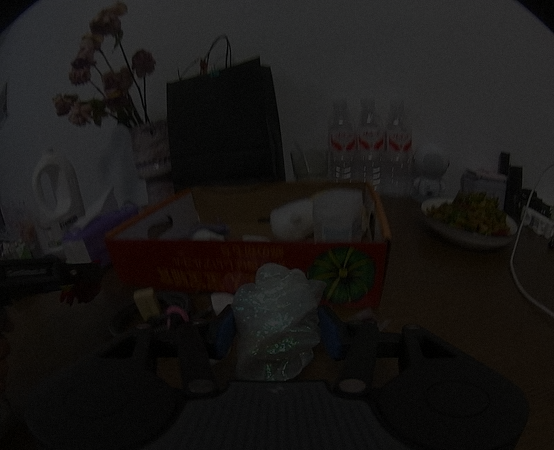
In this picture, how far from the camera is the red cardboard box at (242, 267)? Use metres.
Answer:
0.236
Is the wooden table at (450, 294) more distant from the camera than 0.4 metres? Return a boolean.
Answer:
false
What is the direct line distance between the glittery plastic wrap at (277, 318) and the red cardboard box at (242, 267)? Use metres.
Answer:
0.125
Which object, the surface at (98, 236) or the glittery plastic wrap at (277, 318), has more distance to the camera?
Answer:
surface at (98, 236)
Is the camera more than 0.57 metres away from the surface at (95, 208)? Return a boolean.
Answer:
false
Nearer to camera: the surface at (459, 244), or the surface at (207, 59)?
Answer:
surface at (459, 244)
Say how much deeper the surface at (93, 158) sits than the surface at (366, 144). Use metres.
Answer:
0.271
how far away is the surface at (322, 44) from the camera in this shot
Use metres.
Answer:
0.452
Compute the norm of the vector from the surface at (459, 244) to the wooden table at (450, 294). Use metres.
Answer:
0.121
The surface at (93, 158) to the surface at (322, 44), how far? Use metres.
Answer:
0.888
